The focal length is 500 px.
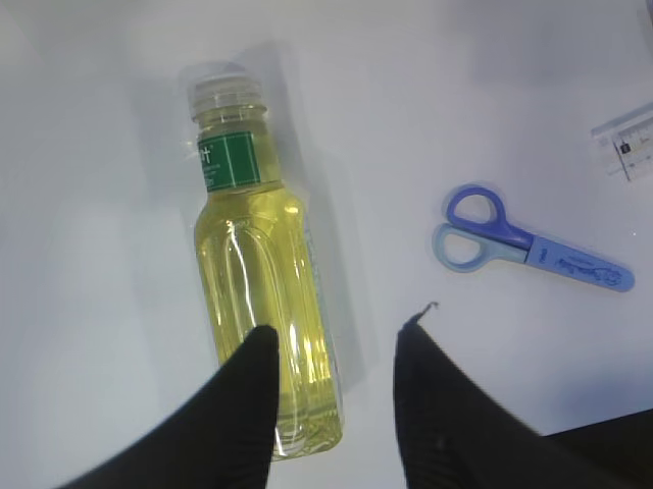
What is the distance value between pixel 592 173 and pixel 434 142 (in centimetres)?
9.7

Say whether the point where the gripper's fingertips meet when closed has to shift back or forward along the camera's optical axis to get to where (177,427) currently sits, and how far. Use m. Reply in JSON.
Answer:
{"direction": "back", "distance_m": 0.044}

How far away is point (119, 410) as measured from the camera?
328 millimetres

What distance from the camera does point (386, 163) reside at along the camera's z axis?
30.8cm

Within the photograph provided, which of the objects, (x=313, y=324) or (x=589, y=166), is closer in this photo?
(x=313, y=324)

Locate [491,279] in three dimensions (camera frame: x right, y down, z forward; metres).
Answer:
(0.103, 0.032, 0.314)

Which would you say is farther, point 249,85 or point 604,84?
point 604,84

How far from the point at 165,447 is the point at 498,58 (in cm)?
29.2

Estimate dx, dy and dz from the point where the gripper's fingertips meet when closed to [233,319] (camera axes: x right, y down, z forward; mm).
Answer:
(-52, 16, 144)

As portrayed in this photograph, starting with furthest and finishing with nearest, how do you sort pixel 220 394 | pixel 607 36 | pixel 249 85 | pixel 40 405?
pixel 40 405, pixel 607 36, pixel 249 85, pixel 220 394

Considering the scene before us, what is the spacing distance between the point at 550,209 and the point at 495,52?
0.100m

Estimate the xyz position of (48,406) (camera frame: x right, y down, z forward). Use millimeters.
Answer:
(-181, 116, 329)

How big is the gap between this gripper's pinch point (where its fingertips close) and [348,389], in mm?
216

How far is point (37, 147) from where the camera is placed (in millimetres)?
310

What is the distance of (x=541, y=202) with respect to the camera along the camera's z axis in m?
0.308

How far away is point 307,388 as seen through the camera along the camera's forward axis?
0.881 ft

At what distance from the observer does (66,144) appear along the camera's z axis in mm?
310

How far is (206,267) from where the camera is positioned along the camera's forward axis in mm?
266

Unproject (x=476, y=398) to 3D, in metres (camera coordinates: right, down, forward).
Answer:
(0.025, 0.029, 0.086)

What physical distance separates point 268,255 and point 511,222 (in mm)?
153

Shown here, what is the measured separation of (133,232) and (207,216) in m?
0.077

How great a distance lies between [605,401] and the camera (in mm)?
321

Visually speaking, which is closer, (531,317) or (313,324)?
(313,324)

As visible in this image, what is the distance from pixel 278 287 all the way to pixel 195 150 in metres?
0.108

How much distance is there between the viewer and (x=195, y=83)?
30.5cm

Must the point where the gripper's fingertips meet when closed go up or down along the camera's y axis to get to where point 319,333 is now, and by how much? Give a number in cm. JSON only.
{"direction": "down", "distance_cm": 2.6}

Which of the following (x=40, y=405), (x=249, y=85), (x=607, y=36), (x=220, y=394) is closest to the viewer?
(x=220, y=394)
